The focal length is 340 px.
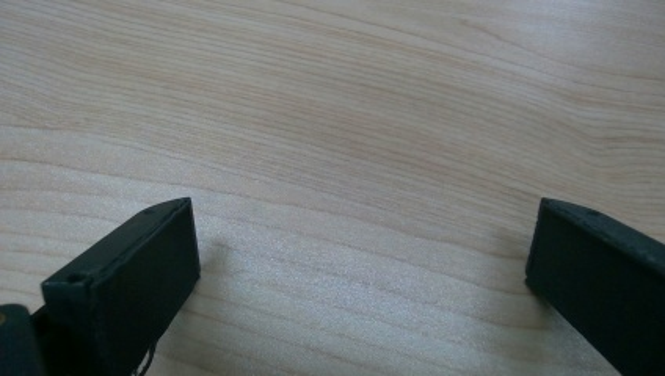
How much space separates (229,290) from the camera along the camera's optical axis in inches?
3.70

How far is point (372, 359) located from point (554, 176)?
3.20 inches

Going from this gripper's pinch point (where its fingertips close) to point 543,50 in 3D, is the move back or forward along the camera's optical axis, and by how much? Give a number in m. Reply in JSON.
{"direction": "forward", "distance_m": 0.023}

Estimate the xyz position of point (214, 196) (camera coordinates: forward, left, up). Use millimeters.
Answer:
(107, 37, -3)

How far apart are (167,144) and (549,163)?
5.05 inches

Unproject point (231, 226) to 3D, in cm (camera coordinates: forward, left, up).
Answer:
(10.2, 3.0, -1.2)

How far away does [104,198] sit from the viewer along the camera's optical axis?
4.20 inches

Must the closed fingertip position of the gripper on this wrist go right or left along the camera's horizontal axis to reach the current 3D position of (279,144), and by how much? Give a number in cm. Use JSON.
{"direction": "left", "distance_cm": 2.6}

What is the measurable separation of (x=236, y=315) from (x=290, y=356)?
1.8 centimetres

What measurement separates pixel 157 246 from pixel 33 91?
108 millimetres

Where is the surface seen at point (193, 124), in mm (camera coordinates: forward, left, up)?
(119, 48, 22)

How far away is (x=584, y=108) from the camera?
12.2cm

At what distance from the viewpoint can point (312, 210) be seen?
105 mm

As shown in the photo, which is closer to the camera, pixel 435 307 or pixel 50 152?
pixel 435 307

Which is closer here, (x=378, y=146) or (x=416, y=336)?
(x=416, y=336)

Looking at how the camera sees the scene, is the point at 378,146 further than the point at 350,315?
Yes

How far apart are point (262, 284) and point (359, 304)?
2.7 centimetres

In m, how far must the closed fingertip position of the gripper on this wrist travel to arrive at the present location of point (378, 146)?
0.022

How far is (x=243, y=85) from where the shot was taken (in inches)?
5.01

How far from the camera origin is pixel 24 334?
46mm

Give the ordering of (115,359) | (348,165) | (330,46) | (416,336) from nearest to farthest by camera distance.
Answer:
1. (115,359)
2. (416,336)
3. (348,165)
4. (330,46)

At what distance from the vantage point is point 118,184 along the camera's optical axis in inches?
4.28

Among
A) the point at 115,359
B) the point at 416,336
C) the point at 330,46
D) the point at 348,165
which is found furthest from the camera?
the point at 330,46

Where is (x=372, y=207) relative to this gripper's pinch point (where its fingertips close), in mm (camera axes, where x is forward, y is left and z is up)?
(-7, -4, 0)

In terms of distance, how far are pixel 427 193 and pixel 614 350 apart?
5.7 cm

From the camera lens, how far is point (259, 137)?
11.7 cm

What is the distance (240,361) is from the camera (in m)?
0.086
